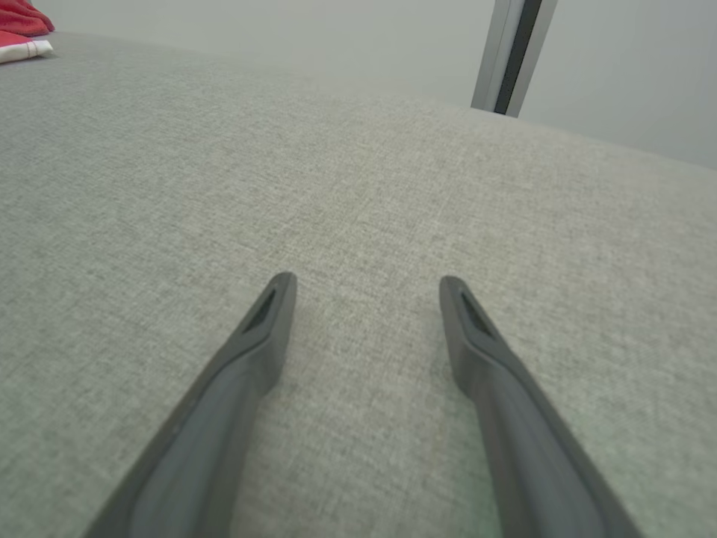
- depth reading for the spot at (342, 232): 14 centimetres
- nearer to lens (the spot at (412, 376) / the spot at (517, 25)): The spot at (412, 376)
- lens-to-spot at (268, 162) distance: 17 centimetres
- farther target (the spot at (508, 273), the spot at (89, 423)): The spot at (508, 273)
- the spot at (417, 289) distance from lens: 12 centimetres
